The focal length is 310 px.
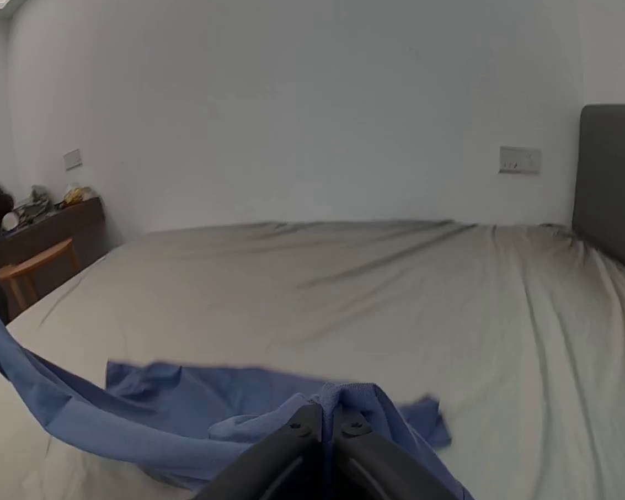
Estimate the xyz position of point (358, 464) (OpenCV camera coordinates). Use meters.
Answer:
(0.012, 0.056, 0.069)

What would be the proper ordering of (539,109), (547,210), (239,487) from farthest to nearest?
(547,210) → (539,109) → (239,487)

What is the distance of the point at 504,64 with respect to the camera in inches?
34.14

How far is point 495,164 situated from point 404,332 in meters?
0.835

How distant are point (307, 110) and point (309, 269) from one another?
2.049 feet

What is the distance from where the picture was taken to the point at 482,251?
2.785ft

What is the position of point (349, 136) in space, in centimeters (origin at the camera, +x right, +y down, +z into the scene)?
(13.2, -42.0, 110.7)

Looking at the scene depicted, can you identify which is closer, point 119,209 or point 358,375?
point 358,375

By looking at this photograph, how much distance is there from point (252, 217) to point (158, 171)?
0.521m

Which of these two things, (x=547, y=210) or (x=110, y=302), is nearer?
(x=110, y=302)

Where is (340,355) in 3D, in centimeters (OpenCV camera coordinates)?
(4.8, 18.1, 51.6)

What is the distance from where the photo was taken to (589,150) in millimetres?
786

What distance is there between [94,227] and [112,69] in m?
0.835

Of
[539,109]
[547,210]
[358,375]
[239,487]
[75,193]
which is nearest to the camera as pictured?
[239,487]

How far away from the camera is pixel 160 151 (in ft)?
4.233

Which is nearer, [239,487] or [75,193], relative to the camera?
[239,487]

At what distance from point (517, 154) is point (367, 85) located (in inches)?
23.95

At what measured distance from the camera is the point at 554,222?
1.017 metres

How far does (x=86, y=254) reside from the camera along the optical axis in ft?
4.842

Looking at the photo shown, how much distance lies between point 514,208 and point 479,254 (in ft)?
1.352

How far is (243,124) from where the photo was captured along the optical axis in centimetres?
117.4

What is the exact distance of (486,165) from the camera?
102.2 cm

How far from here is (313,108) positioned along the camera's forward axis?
1096 millimetres
